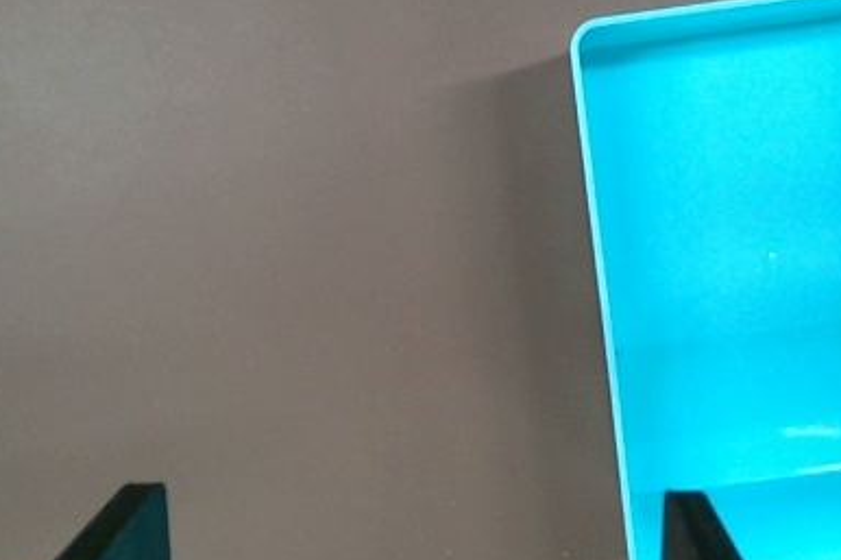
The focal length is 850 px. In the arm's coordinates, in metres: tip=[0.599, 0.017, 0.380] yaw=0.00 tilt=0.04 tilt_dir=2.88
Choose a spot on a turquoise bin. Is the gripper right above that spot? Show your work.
Turquoise bin: at (818, 166)
Going straight down, the gripper lands at: (481, 231)
Offset right in the picture ≈ 0.216 m
Offset up in the picture ≈ 0.041 m
Picture right, in the arm's axes = (cos(yaw), sin(yaw)) = (cos(0.00), sin(0.00)) = (1.000, 0.000)
Picture up, in the arm's axes = (-sin(yaw), cos(yaw)) = (0.000, 1.000)
Move = offset right × picture right + offset up × picture up = 0.216 × (1.000, 0.000) + 0.041 × (0.000, 1.000) = (0.216, 0.041) m
Target = tip + move = (0.599, 0.017) + (0.216, 0.041) = (0.815, 0.058) m
Length of the move = √(0.216² + 0.041²) = 0.220 m
Lined up (within 0.02 m)? 0.220 ≥ 0.02, so no
